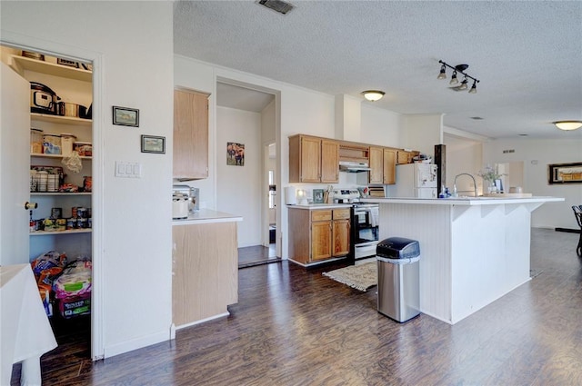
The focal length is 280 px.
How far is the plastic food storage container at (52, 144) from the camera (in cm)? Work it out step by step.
Opposite edges: (52, 134), (52, 154)
True span ~ 20.2 cm
Span in the image = 154 - 134 = 20 px
Depth = focal length * true span / span in the image = 280 * 20.2 / 20 = 282.8 cm
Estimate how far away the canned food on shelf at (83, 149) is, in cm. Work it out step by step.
Opposite edges: (72, 148), (92, 148)
True span ~ 20.8 cm
Span in the image = 92 - 72 = 20 px
Depth = focal length * true span / span in the image = 280 * 20.8 / 20 = 291.2 cm
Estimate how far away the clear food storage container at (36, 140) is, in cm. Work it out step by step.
Opposite edges: (36, 128), (36, 153)
True span ~ 25.1 cm
Span in the image = 153 - 128 = 25 px
Depth = focal length * true span / span in the image = 280 * 25.1 / 25 = 281.1 cm
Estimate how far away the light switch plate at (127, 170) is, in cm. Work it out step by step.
Opposite edges: (114, 169), (141, 170)
True span ~ 19.4 cm
Span in the image = sqrt((141 - 114)**2 + (170 - 169)**2) = 27 px
Depth = focal length * true span / span in the image = 280 * 19.4 / 27 = 201.2 cm
